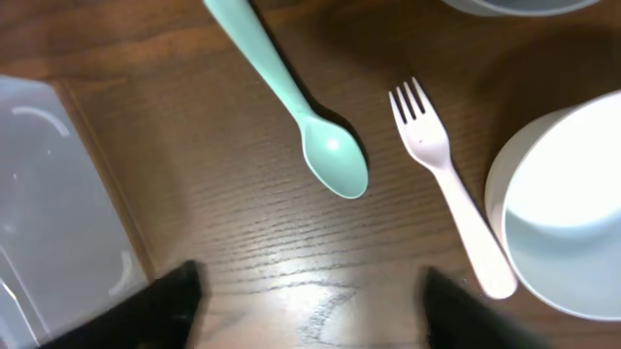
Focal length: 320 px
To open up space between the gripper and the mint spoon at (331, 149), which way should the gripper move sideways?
left
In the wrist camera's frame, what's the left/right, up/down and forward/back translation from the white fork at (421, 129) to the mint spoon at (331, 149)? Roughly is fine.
55 mm left, 12 mm down, 2 mm forward
